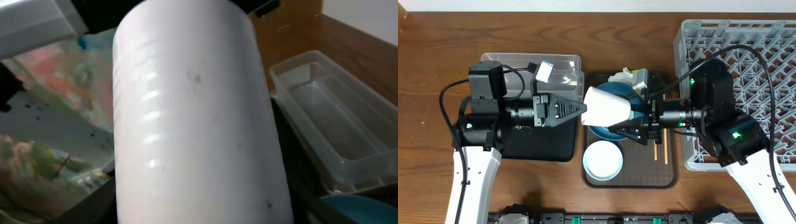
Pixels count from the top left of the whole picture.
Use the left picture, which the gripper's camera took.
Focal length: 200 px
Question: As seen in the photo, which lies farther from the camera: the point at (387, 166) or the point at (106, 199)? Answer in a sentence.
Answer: The point at (387, 166) is farther.

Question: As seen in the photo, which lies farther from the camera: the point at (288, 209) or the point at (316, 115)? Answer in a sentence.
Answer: The point at (316, 115) is farther.

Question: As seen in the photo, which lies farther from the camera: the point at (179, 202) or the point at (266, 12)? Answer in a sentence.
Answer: The point at (266, 12) is farther.

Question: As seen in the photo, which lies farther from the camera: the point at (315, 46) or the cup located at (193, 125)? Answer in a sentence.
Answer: The point at (315, 46) is farther.

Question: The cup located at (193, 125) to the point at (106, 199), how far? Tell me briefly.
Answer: About 51 millimetres.

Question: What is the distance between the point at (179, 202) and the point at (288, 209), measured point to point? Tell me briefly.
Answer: About 40 millimetres.

